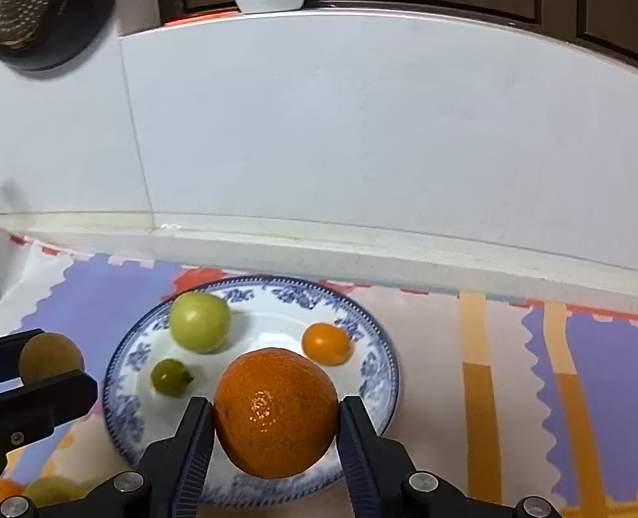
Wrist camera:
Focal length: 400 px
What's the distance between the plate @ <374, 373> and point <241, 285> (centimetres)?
15.1
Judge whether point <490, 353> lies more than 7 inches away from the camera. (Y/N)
Y
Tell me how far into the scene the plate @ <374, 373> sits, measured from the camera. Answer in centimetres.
27.5
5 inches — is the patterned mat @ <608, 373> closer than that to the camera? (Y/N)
N
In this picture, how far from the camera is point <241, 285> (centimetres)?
35.8
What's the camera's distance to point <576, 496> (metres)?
0.189
